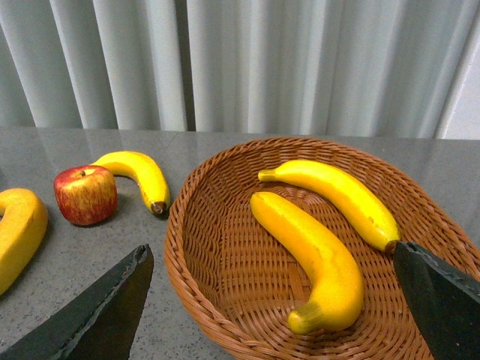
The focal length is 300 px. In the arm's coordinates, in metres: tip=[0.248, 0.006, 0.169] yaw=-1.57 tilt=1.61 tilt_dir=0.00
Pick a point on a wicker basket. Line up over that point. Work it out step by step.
Wicker basket: at (235, 279)
Spot straight below the gripper: below the image
Offset right in the image: about -0.015 m
Offset up in the image: about 0.120 m
Image right, in the arm's axes = (cos(yaw), sin(yaw)) = (cos(-1.57), sin(-1.57)) = (0.001, -1.000)
Image up, in the arm's axes = (-sin(yaw), cos(yaw)) = (1.000, 0.001)
Move = offset right * image right + offset up * image up = -0.015 * (0.001, -1.000) + 0.120 * (1.000, 0.001) = (0.120, 0.015) m
Goal = tip + move = (0.248, 0.006) + (0.120, 0.015) = (0.368, 0.021) m
Length of the move = sqrt(0.120^2 + 0.015^2) = 0.121 m
Lined up before moving (within 0.02 m)? 0.121 >= 0.02, so no
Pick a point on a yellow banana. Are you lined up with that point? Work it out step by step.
Yellow banana: at (364, 210)
Spot straight below the gripper: below the image
Offset right in the image: about 0.120 m
Offset up in the image: about 0.185 m
Image right, in the arm's axes = (cos(yaw), sin(yaw)) = (cos(-1.57), sin(-1.57)) = (0.001, -1.000)
Image up, in the arm's axes = (-sin(yaw), cos(yaw)) = (1.000, 0.001)
Move = offset right * image right + offset up * image up = 0.120 * (0.001, -1.000) + 0.185 * (1.000, 0.001) = (0.185, -0.120) m
Goal = tip + move = (0.248, 0.006) + (0.185, -0.120) = (0.433, -0.114) m
Length of the move = sqrt(0.185^2 + (-0.120)^2) = 0.221 m
Lined up (within 0.02 m)? 0.221 >= 0.02, so no
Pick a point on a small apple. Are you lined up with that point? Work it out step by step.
Small apple: at (85, 187)
Spot straight below the gripper: below the image
Offset right in the image: about -0.185 m
Offset up in the image: about 0.218 m
Image right, in the arm's axes = (cos(yaw), sin(yaw)) = (cos(-1.57), sin(-1.57)) = (0.001, -1.000)
Image up, in the arm's axes = (-sin(yaw), cos(yaw)) = (1.000, 0.001)
Move = offset right * image right + offset up * image up = -0.185 * (0.001, -1.000) + 0.218 * (1.000, 0.001) = (0.218, 0.185) m
Goal = tip + move = (0.248, 0.006) + (0.218, 0.185) = (0.466, 0.191) m
Length of the move = sqrt(0.218^2 + 0.185^2) = 0.286 m
Lined up (within 0.02 m)? 0.286 >= 0.02, so no
